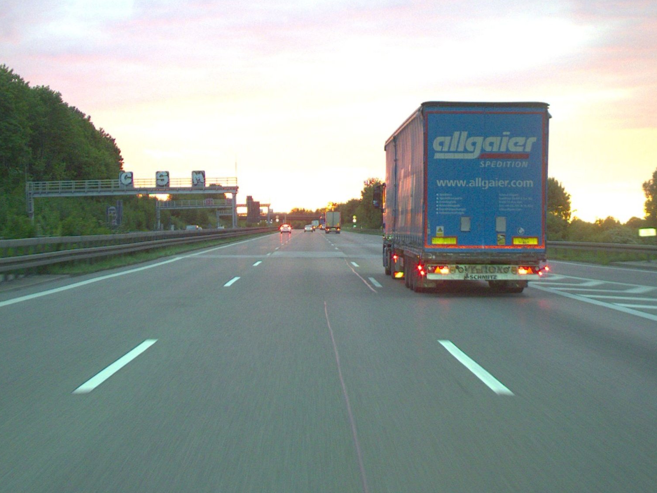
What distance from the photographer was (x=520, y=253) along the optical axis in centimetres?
2976

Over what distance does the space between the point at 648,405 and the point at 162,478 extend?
17.5ft

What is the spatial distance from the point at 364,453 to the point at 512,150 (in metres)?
20.3

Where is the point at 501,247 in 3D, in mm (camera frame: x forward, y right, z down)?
(29652, 3421, 14)

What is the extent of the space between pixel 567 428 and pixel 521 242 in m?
18.7

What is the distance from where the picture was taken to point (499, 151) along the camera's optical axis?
29660 mm

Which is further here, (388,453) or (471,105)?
(471,105)

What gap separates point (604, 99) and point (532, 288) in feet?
16.0

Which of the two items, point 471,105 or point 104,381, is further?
point 471,105

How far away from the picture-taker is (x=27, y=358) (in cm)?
1652

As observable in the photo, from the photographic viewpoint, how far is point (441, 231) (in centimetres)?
2939

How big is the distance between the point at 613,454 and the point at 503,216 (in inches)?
787

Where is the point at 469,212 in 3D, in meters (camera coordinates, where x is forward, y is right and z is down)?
(29.70, 2.79, -0.67)

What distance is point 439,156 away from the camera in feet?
97.0

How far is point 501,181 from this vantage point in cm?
2960

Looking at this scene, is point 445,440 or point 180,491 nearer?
point 180,491

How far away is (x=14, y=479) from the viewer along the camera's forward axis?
29.2ft

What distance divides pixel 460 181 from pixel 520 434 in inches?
745

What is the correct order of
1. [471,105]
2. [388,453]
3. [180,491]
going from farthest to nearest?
[471,105]
[388,453]
[180,491]

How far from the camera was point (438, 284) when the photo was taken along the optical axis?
32056 millimetres

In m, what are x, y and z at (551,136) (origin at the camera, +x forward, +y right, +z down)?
(29.64, 4.40, -2.16)

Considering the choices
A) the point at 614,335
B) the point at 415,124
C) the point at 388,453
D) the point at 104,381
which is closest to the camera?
the point at 388,453

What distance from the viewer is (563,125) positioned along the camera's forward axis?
29.5 metres
